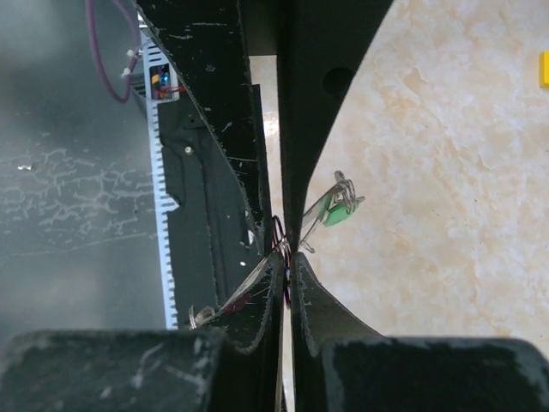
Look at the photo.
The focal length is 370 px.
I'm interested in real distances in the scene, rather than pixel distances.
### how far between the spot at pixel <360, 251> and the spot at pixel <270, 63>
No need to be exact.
0.29 m

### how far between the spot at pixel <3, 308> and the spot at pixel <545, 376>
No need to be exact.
0.60 m

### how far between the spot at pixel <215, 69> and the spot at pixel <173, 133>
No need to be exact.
0.45 m

